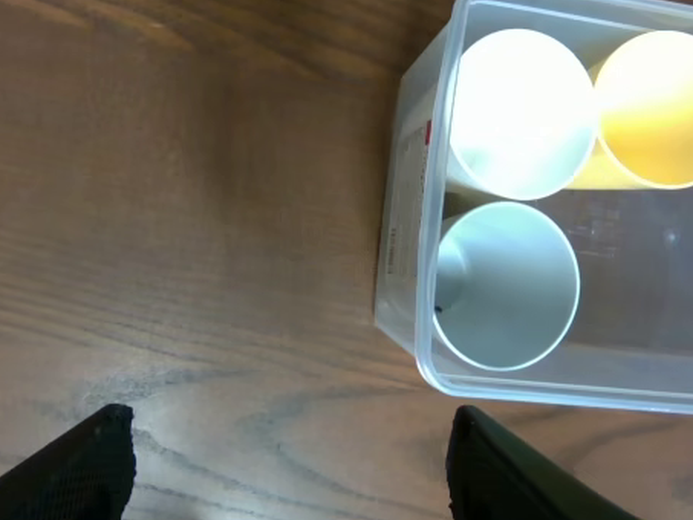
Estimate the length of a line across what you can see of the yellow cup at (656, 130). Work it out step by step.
Physical size ≈ 7.3 cm
Edges: (656, 31), (656, 187)
Size in the image = 187 − 31 = 156 px
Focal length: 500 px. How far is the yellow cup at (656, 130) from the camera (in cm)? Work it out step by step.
Distance from the camera = focal length × physical size / size in the image = 500 × 7.3 / 156 = 23.4 cm
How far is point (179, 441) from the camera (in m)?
0.29
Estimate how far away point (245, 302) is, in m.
0.30
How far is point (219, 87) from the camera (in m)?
0.29
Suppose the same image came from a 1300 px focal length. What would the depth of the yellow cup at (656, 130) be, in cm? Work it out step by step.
Distance from the camera = focal length × physical size / size in the image = 1300 × 7.3 / 156 = 60.8 cm
